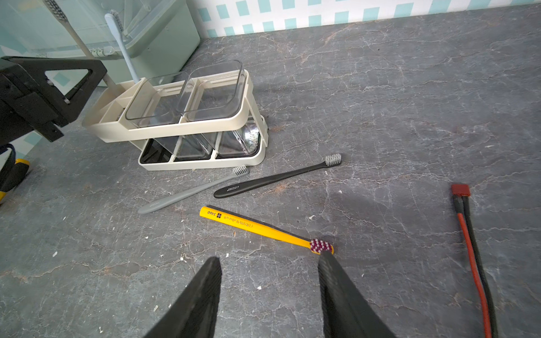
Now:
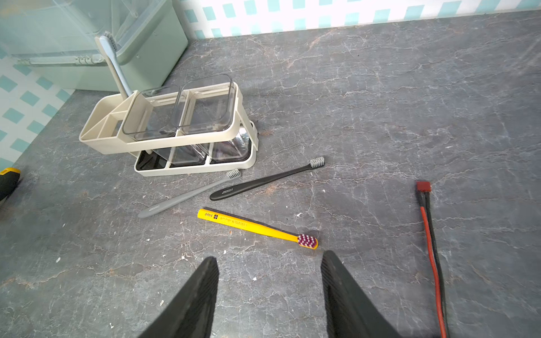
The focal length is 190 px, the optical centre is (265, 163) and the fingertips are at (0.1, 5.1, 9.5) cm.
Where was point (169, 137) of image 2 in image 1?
[172, 124]
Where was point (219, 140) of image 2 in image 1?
[226, 129]
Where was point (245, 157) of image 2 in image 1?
[254, 153]
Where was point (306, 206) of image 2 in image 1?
[319, 207]
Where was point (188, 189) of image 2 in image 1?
[192, 185]
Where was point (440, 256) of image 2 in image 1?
[486, 274]
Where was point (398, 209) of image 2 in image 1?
[429, 216]
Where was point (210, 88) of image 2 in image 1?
[219, 76]
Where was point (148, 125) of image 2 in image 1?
[154, 114]
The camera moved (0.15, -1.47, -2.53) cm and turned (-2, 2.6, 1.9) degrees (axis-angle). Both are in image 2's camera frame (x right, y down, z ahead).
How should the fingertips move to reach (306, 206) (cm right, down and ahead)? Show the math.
Match in image 1: (319, 207)
Lens distortion: small
Corrected for the turn = (319, 207) rotated by (2, -2.6, -1.9) degrees = (311, 198)
Disparity in y = 198 - 206 = -8 px, too small to triangulate
Depth ≈ 26.8 cm
Right of the camera ≈ 5.7 cm
Down from the camera ≈ 5.6 cm
From the fingertips = (right, down, depth) - fingertips = (5.7, 5.6, 26.8) - (0.1, 5.1, 9.5) = (5.6, 0.5, 17.3) cm
Between the fingers? no
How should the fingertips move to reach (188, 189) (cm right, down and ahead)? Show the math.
Match in image 1: (192, 185)
Lens distortion: small
Corrected for the turn = (192, 185) rotated by (2, -2.6, -1.9) degrees = (183, 181)
Disparity in y = 181 - 189 = -8 px, too small to triangulate
Depth ≈ 32.5 cm
Right of the camera ≈ -13.2 cm
Down from the camera ≈ 4.2 cm
From the fingertips = (right, down, depth) - fingertips = (-13.2, 4.2, 32.5) - (0.1, 5.1, 9.5) = (-13.3, -0.9, 23.0) cm
Between the fingers? no
